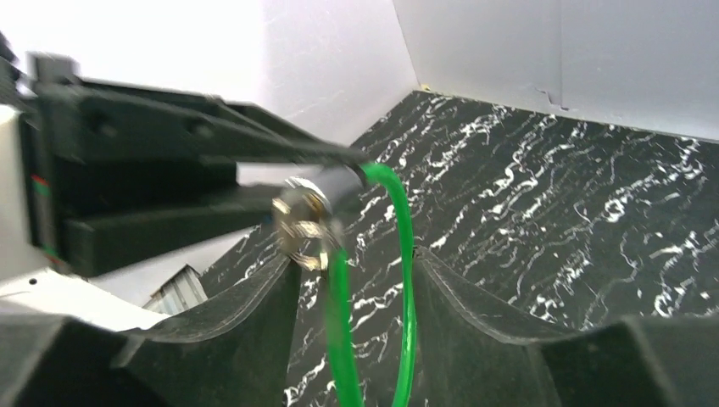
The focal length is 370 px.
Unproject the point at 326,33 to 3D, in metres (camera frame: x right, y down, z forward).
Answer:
(-0.074, -0.379, 0.798)

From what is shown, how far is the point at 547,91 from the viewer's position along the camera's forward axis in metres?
0.711

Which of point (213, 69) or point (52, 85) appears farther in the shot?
point (213, 69)

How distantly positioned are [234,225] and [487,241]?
477 millimetres

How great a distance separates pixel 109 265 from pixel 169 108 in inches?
2.42

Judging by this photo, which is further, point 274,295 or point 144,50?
point 144,50

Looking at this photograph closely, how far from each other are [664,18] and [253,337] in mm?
677

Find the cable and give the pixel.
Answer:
(408, 255)

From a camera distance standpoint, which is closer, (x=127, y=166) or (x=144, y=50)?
(x=127, y=166)

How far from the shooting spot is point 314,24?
2.551 ft

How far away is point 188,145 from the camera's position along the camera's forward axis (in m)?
0.143

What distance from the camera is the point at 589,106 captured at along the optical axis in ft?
2.184

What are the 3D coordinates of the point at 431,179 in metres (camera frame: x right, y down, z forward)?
(0.138, -0.054, 0.708)

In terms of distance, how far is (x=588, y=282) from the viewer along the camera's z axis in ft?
1.528

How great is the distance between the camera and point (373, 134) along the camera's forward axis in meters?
0.898

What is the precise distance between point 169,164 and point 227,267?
2.124ft

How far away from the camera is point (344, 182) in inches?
5.98

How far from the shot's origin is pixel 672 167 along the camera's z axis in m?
0.533
